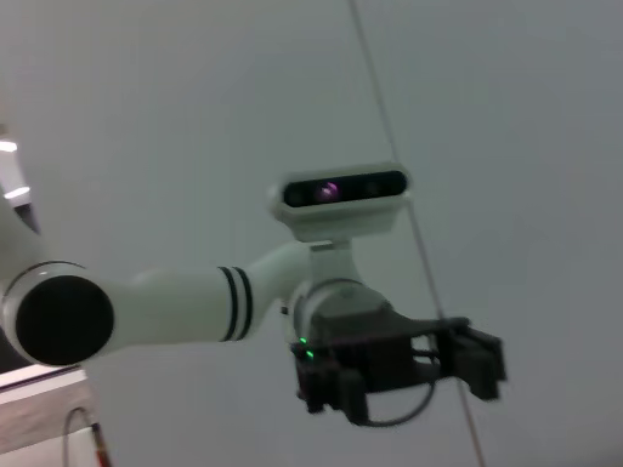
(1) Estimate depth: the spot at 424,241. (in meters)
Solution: approximately 0.768 meters
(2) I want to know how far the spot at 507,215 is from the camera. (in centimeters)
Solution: approximately 76.8 centimeters
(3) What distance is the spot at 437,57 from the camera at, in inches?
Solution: approximately 30.2 inches
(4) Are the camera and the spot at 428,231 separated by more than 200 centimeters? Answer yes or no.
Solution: no
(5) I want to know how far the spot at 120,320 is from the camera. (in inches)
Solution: approximately 19.3 inches
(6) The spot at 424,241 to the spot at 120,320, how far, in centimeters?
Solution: approximately 37.3 centimeters
